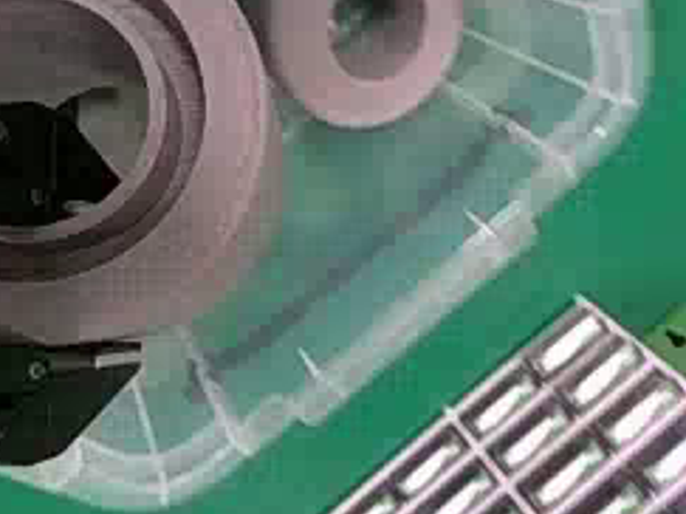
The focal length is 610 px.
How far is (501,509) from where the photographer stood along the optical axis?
0.48 meters

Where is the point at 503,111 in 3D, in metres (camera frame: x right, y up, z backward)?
(0.075, 0.068, -0.283)

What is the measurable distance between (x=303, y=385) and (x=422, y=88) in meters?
0.15

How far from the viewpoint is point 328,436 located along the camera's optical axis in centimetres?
50.5

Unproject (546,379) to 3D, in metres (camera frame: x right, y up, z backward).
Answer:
(0.178, -0.108, -0.518)

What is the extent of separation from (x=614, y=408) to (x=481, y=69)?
317 mm

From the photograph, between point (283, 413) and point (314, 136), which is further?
point (314, 136)

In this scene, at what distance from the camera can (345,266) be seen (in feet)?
0.92

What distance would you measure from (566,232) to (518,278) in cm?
5.5

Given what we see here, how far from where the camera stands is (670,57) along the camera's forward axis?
1.488 ft

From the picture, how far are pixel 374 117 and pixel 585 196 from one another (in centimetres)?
26.8

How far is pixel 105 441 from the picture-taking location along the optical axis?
0.791 ft

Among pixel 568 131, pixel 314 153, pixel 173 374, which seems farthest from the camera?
pixel 314 153

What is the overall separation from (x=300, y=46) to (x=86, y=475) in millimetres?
189

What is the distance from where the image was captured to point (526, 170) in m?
0.26

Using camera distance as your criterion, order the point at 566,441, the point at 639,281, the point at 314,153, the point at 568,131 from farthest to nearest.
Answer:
the point at 639,281 > the point at 566,441 > the point at 314,153 > the point at 568,131

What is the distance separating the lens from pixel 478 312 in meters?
0.51

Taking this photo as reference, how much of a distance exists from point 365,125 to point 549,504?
33.9 cm

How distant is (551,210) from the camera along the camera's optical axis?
48.2 cm

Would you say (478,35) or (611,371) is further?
(611,371)

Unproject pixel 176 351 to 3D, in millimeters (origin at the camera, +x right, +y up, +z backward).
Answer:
(-79, -46, -298)

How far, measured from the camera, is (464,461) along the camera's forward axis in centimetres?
51.7

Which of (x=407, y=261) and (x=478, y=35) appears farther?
(x=478, y=35)
